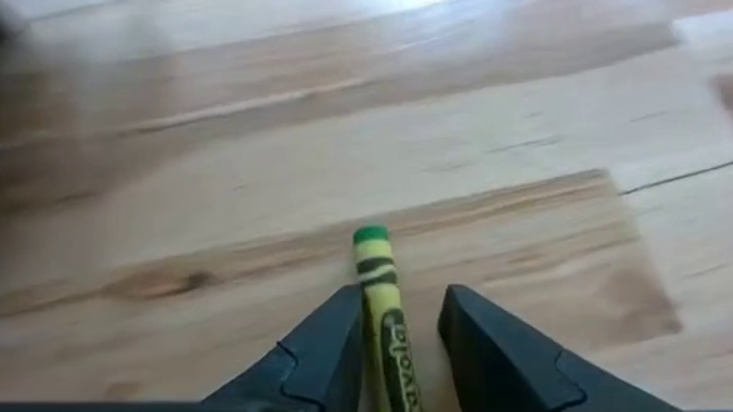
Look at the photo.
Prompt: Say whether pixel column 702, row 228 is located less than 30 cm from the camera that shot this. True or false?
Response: True

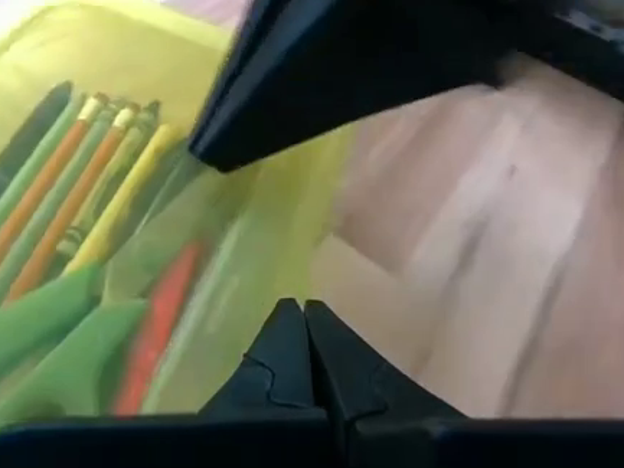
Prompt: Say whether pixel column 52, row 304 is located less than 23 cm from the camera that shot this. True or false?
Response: True

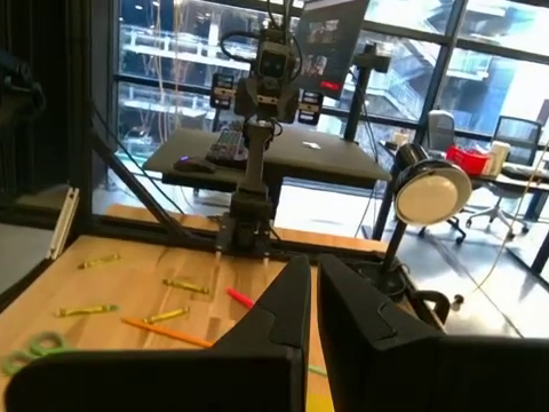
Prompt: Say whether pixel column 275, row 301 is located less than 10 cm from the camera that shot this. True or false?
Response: True

